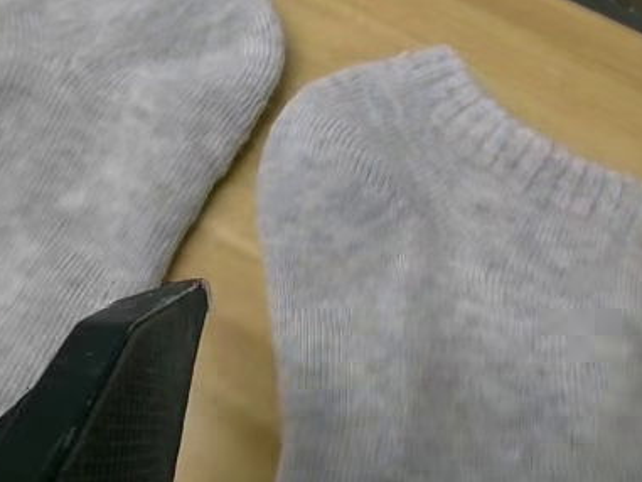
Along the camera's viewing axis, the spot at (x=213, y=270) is 14 centimetres out.
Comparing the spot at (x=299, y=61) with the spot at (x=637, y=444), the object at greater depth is the spot at (x=299, y=61).
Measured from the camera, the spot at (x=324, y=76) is 16 centimetres away.
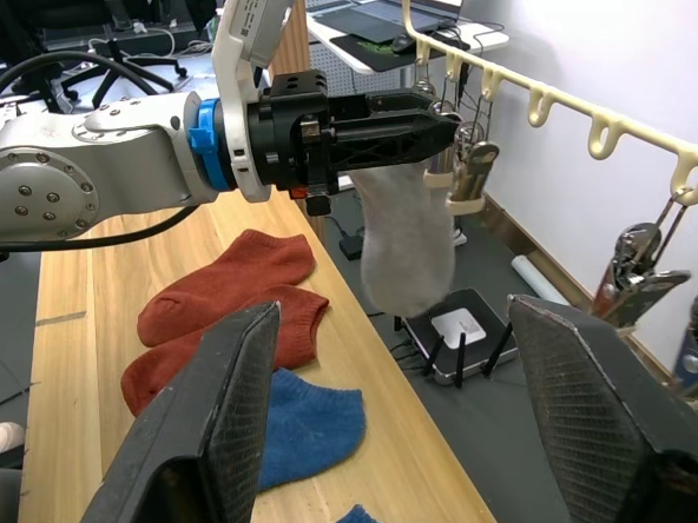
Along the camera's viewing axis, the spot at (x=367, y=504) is 31 centimetres out.
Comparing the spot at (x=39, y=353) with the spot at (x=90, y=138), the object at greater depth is the spot at (x=39, y=353).
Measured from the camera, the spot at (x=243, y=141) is 24 centimetres away.
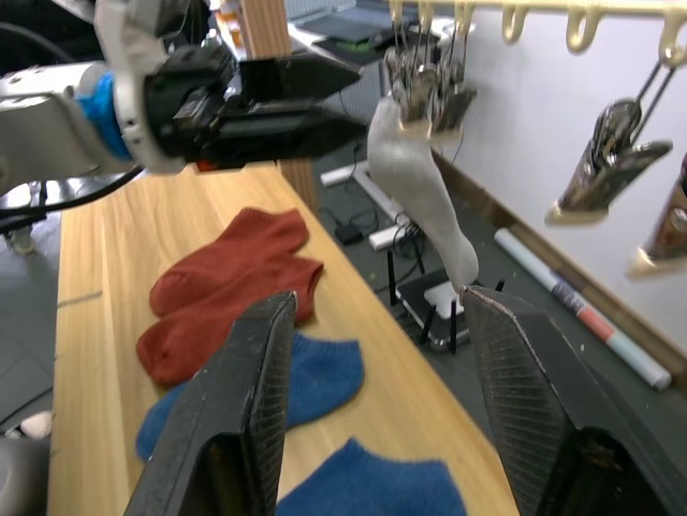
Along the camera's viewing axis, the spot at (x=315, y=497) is 27 centimetres out.
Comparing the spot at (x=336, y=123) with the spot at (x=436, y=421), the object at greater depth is the spot at (x=436, y=421).
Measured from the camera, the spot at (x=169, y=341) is 37 centimetres away.
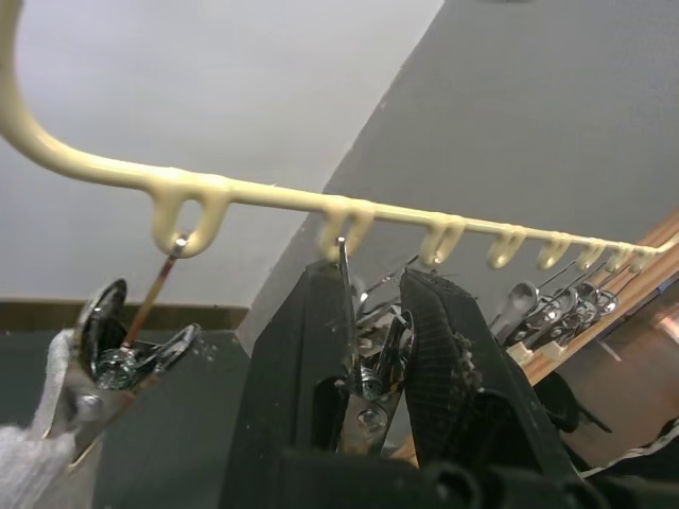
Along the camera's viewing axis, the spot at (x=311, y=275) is 9 centimetres out.
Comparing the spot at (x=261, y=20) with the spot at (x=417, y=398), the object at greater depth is the spot at (x=261, y=20).
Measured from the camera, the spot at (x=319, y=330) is 7 centimetres away.
